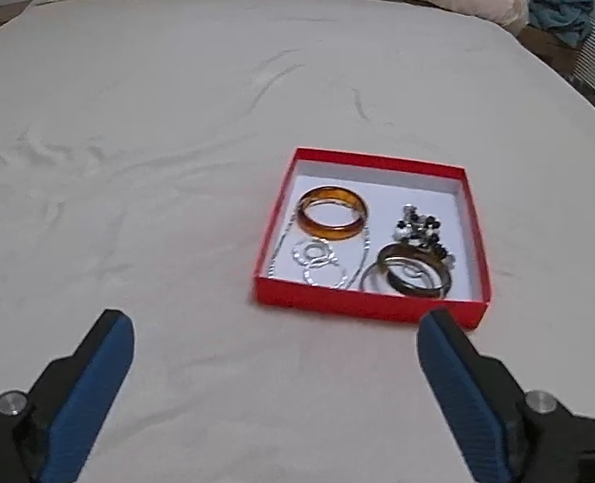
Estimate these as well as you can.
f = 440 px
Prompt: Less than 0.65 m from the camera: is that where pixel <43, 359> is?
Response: yes

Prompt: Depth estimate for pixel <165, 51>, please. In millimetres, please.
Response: Pixel <165, 51> sits about 822 mm away.

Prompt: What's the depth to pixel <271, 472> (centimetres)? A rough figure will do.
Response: It's roughly 27 cm from the lens.

